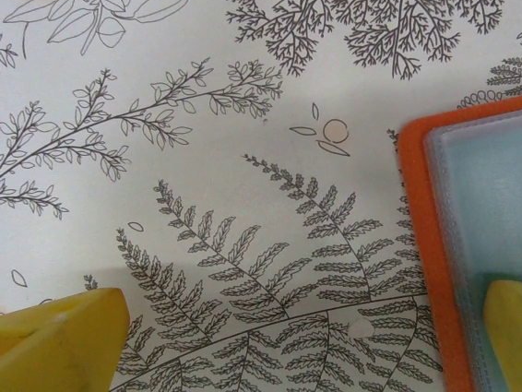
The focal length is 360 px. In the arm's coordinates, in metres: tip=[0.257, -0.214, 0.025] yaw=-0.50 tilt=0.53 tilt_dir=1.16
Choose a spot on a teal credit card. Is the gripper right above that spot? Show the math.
Teal credit card: at (511, 172)
Going straight down, the gripper lands at: (307, 290)
Error right in the picture ≈ 0.055 m
Error up in the picture ≈ 0.033 m
Picture right, in the arm's axes = (cos(yaw), sin(yaw)) = (cos(-0.50), sin(-0.50)) = (0.878, -0.479)
Picture up, in the arm's axes = (-sin(yaw), cos(yaw)) = (0.479, 0.878)
Move = error right · picture right + error up · picture up = 0.055 · (0.878, -0.479) + 0.033 · (0.479, 0.878) = (0.064, 0.003) m
New position = tip + move = (0.257, -0.214) + (0.064, 0.003) = (0.321, -0.211) m
Distance to move = √(0.064² + 0.003²) = 0.064 m
Lined up (within 0.02 m)? 0.064 ≥ 0.02, so no
